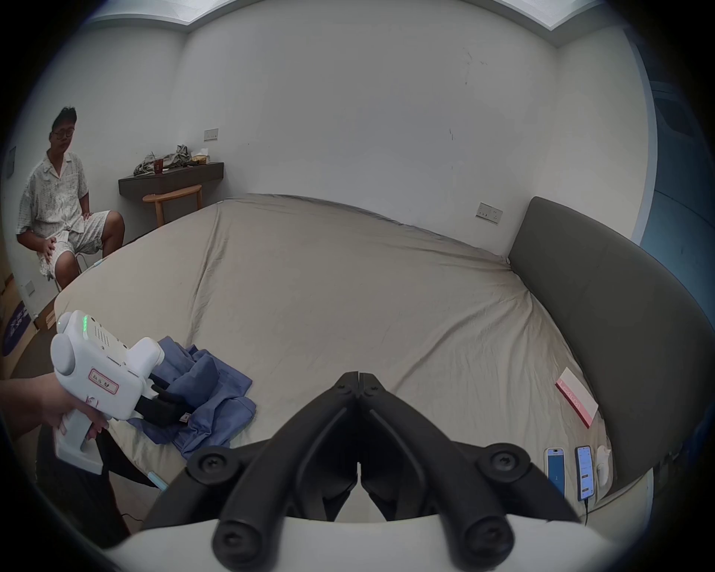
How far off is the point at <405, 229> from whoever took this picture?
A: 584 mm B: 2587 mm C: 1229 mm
C
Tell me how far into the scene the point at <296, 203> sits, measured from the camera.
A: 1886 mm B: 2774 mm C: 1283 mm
C
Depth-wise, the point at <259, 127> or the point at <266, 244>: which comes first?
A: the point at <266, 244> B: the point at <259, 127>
A
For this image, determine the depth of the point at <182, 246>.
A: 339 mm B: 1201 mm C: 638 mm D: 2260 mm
C
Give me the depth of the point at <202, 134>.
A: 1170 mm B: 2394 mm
A
